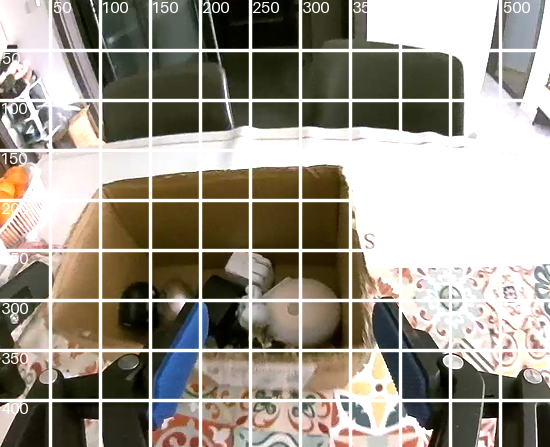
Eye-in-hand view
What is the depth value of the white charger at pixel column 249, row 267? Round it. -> 12 inches
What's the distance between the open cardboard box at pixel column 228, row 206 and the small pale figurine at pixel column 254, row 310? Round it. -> 4 inches
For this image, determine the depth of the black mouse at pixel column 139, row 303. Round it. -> 11 inches
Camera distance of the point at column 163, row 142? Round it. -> 23 inches
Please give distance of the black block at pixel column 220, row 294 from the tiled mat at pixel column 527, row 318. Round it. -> 15 inches
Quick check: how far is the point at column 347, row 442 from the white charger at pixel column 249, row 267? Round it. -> 8 inches
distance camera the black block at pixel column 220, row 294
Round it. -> 12 inches
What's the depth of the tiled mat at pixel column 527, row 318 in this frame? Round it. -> 10 inches
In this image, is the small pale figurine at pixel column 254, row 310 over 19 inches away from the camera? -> No
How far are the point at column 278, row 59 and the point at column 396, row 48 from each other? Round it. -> 95 inches
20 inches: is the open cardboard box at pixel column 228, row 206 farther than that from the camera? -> No
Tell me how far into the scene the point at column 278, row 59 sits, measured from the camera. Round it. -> 104 inches
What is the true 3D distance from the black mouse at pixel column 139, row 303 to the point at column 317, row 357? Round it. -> 8 inches
